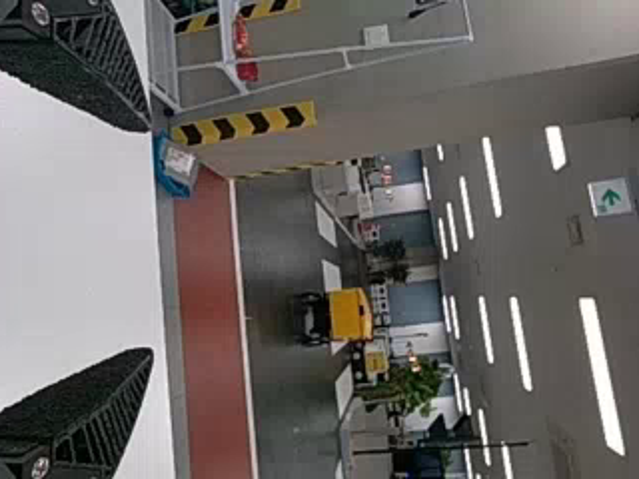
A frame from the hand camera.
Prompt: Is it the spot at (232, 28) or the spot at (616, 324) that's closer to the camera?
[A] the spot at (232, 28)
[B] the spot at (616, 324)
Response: A

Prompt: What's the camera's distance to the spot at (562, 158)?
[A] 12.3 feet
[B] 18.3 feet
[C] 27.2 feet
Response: A

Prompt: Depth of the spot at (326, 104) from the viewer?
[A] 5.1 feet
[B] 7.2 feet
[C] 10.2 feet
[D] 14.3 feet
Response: B

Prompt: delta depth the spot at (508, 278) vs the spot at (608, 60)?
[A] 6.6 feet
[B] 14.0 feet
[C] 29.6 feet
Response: B

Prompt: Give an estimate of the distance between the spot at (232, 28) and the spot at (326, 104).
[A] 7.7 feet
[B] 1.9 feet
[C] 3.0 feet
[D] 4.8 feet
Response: B

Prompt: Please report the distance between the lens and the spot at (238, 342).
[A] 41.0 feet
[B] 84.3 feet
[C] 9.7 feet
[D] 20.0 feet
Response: C

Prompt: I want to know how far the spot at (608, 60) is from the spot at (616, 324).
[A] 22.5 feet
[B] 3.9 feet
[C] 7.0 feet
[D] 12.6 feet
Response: C

